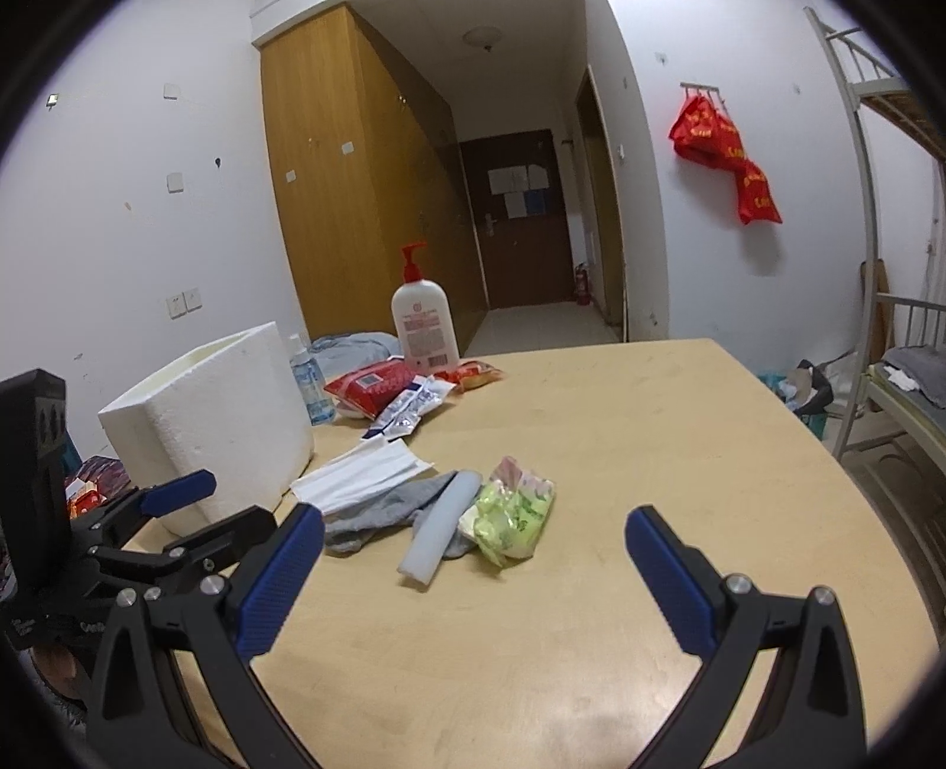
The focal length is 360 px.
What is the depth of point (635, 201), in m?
1.548
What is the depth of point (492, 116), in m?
3.138
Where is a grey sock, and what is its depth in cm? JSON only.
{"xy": [385, 508], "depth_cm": 28.3}
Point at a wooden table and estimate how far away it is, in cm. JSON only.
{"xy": [650, 444], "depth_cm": 30.7}
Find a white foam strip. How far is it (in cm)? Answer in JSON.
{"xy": [440, 529], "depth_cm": 24.0}
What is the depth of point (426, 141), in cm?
227.9
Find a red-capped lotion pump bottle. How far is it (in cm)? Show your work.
Pixel: (423, 319)
Opposite edges: (392, 317), (448, 301)
Apparent size = √((448 - 392)² + (317 - 301)²) = 58 px
True size ≈ 8.3 cm
Depth = focal length × true size / apparent size = 360 × 8.3 / 58 = 51.5 cm
